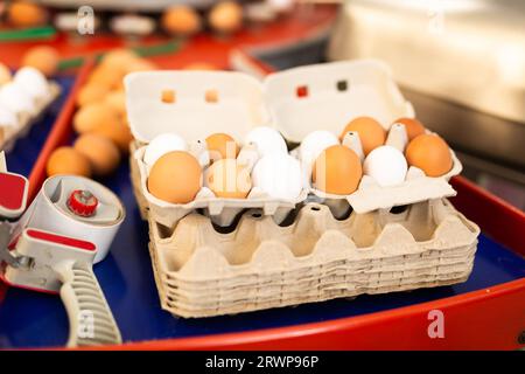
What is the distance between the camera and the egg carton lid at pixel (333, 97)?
108.1 cm.

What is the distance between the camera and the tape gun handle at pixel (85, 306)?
82.6 cm.

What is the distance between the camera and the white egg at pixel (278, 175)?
85.7 cm.

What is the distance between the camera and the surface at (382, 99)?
107.8 cm.

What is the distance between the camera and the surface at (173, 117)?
102.9 cm.

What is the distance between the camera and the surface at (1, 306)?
86.5 cm.

